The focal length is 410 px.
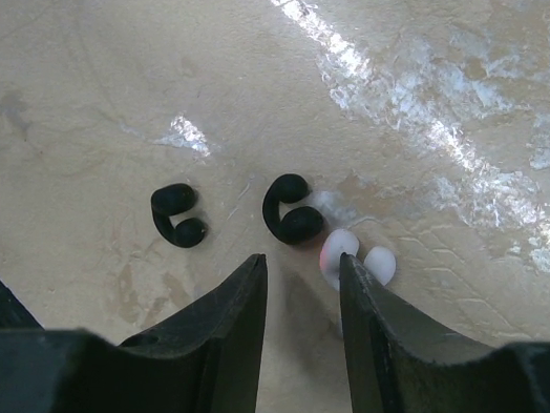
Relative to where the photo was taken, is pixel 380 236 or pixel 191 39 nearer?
pixel 380 236

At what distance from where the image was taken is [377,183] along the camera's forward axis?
156mm

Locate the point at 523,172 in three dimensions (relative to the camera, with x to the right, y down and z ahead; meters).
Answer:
(0.088, -0.012, 0.140)

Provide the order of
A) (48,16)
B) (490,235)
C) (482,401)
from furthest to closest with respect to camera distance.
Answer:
(48,16) → (490,235) → (482,401)

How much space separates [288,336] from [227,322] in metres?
0.091

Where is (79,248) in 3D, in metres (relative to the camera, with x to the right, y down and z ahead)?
(-0.091, 0.020, 0.199)

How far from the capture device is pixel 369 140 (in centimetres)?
15.6

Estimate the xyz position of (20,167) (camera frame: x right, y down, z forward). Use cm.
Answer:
(-12.3, -1.9, 20.7)

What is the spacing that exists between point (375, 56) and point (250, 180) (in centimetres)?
6.9

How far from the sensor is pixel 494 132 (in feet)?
0.467

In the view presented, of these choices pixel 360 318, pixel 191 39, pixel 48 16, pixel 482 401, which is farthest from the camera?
pixel 48 16

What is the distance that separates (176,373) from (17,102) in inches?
8.06

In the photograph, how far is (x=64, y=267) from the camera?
7.95 inches

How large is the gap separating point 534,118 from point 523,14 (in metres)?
0.037

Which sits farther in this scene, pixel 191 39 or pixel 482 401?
pixel 191 39

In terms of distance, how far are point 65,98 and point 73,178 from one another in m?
0.037

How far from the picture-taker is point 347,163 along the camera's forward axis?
159 mm

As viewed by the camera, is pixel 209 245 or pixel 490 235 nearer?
pixel 490 235

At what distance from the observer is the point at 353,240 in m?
0.157

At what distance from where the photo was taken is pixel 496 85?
142mm

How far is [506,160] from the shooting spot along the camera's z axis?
0.464 ft

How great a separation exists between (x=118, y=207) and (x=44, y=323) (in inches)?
2.83

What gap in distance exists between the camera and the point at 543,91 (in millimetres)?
137
